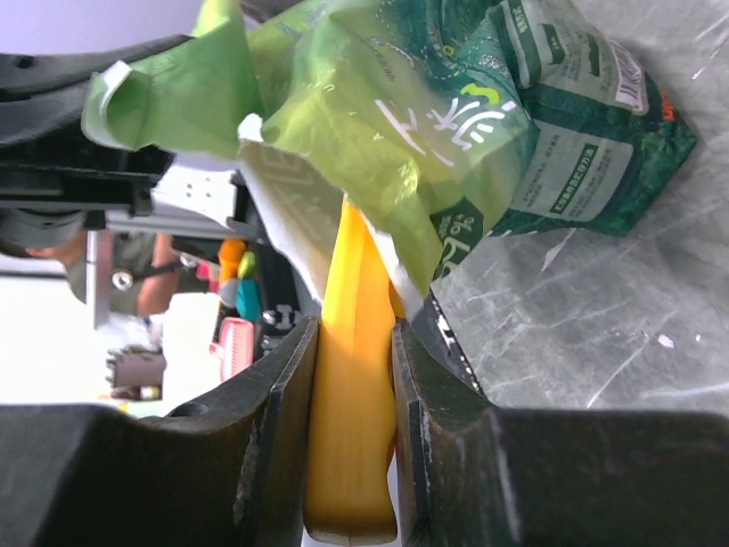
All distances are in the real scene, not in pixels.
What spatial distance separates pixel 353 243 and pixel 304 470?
7.5cm

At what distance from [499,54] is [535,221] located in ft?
0.30

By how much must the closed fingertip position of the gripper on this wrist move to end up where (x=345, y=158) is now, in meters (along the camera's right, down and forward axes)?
(-0.004, -0.056, 0.001)

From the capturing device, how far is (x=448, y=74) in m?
0.19

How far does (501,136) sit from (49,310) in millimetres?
3207

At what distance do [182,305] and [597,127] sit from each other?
6.909ft

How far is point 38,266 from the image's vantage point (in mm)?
2835

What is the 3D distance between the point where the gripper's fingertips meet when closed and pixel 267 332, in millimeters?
609

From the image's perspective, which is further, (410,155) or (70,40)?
(70,40)

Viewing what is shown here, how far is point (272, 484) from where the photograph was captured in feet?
0.24

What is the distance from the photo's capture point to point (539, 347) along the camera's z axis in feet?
0.98

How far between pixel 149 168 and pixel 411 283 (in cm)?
17.8

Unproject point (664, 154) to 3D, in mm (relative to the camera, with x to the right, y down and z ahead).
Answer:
(141, -56, 214)

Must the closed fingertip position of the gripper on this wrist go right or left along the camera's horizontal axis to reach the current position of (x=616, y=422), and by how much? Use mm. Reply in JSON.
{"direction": "right", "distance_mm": 23}

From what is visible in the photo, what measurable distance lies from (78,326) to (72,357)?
0.22 m

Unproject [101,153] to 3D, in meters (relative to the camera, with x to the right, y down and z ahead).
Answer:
(-0.140, -0.061, 0.228)

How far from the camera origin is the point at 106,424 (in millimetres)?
35

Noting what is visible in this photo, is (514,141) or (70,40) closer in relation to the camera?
(514,141)

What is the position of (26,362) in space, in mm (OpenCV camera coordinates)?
(-1895, 503, 2422)

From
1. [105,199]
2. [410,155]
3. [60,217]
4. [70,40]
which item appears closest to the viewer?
[410,155]

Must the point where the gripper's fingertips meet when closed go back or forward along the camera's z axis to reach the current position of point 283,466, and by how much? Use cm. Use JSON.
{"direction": "back", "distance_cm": 6.9}

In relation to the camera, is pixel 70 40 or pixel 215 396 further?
pixel 70 40

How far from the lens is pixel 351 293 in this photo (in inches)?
5.41

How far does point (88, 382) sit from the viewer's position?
2.45 metres

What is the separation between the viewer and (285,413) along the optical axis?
81mm

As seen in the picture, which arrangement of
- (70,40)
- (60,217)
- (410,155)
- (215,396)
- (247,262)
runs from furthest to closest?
(247,262), (70,40), (60,217), (410,155), (215,396)

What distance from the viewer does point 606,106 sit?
0.668 feet
